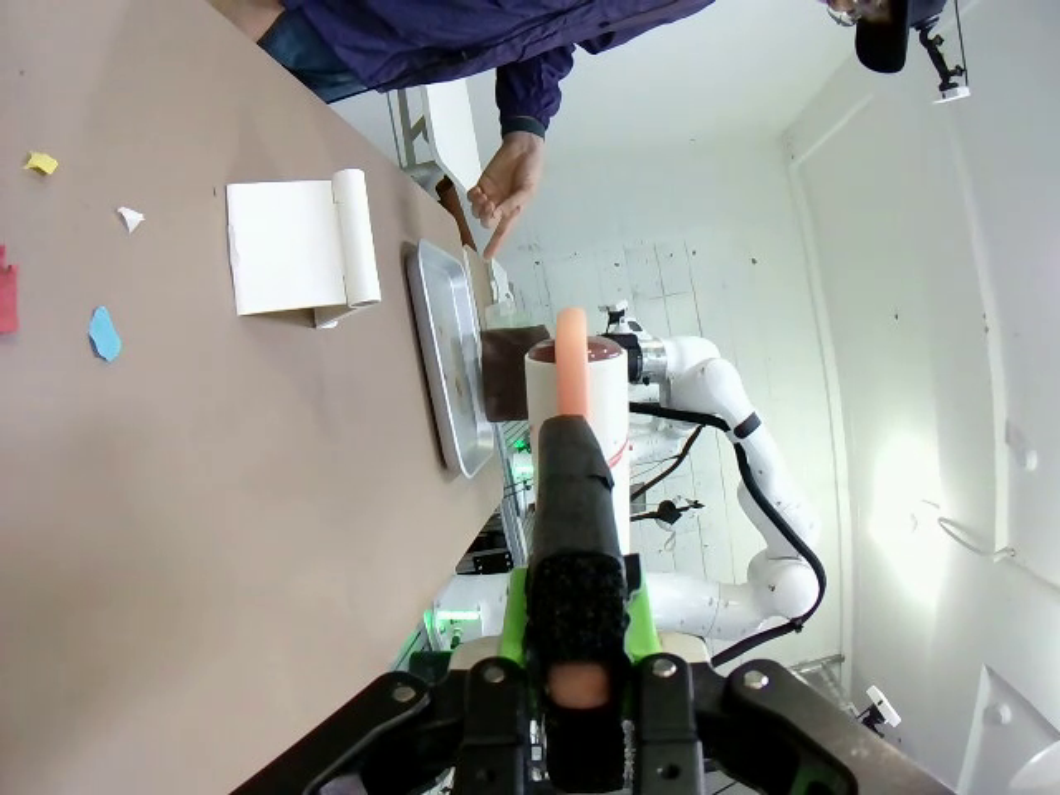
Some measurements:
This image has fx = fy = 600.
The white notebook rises 8.7 centimetres from the table.
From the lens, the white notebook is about 42.0 centimetres away.
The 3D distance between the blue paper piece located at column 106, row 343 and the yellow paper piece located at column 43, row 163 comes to 10.3 centimetres.
